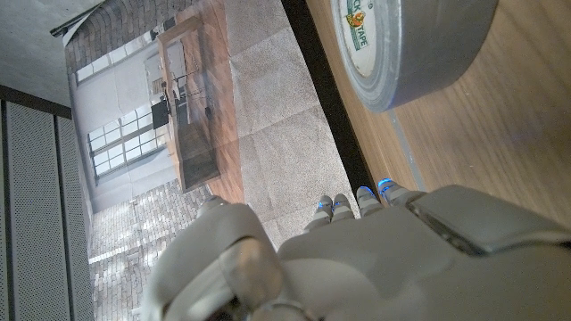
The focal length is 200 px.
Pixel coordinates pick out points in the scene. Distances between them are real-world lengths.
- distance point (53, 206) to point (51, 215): 4.3 cm
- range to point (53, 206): 101.2 cm
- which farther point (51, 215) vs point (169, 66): point (51, 215)
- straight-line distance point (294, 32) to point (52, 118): 152.5 cm
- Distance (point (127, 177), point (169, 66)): 34.8 cm
